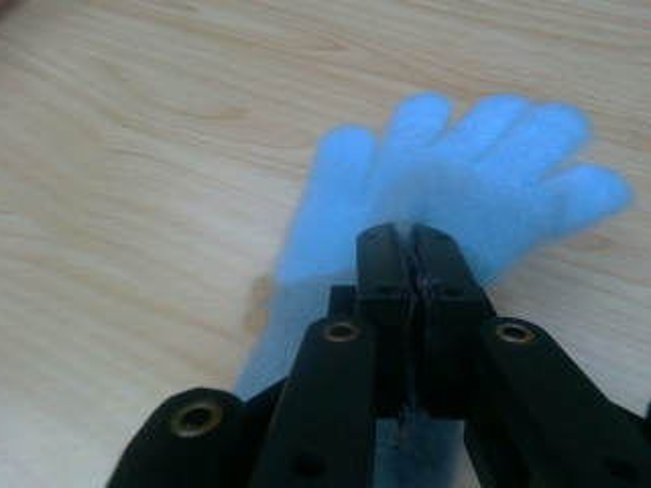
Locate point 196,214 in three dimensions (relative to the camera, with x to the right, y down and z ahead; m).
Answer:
(-0.056, -0.013, 0.199)

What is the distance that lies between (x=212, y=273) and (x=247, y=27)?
0.15 meters

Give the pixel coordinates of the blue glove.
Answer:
(477, 173)

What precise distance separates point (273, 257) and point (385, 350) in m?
0.11

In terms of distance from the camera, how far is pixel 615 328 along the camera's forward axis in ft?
0.50

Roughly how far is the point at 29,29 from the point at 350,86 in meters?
0.20

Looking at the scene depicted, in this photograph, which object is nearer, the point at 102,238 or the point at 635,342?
the point at 635,342

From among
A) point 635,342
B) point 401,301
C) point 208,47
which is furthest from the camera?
point 208,47

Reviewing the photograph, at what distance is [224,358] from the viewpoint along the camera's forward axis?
16.7 centimetres

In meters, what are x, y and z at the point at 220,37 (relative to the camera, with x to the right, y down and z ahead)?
(-0.059, -0.117, 0.255)

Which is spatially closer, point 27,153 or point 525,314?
point 525,314

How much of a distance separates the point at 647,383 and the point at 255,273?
0.486 ft

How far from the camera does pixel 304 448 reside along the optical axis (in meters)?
0.05

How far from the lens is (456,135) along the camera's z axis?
0.625ft

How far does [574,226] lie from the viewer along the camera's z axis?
16.9cm

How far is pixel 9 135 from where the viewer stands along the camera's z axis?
0.777 ft

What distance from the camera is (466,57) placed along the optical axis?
0.739 ft

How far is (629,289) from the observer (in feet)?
0.52
